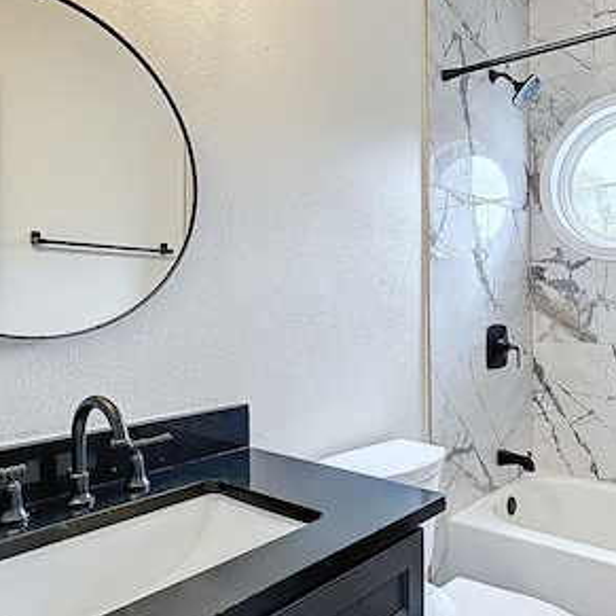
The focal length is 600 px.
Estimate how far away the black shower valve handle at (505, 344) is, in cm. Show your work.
Edges: (501, 323), (501, 369)
Actual size ≈ 18.2 cm
Size in the image = 369 − 323 = 46 px
Depth = focal length × actual size ÷ size in the image = 600 × 18.2 ÷ 46 = 237.4 cm
